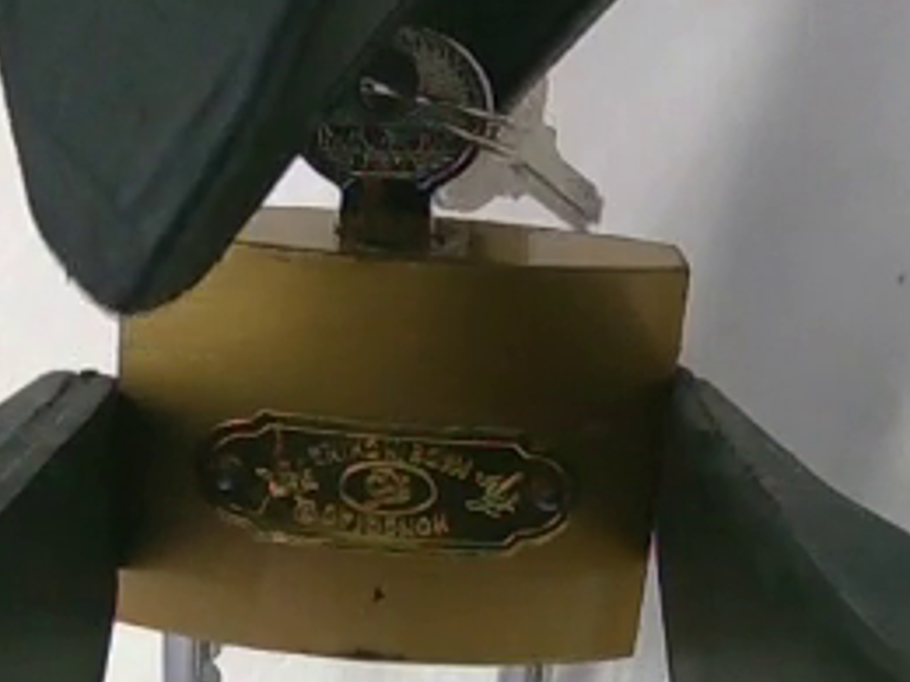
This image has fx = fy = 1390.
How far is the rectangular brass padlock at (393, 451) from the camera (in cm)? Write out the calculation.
Actual size ~ 4.1 cm
Endpoints: (380, 655), (407, 254)
Size in pixels = sqrt((407 - 380)**2 + (655 - 254)**2) = 402 px
Distance = focal length * actual size / size in pixels = 1390 * 4.1 / 402 = 14.2 cm
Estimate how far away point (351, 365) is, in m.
0.13
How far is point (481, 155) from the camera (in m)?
0.14
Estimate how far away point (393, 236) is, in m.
0.14
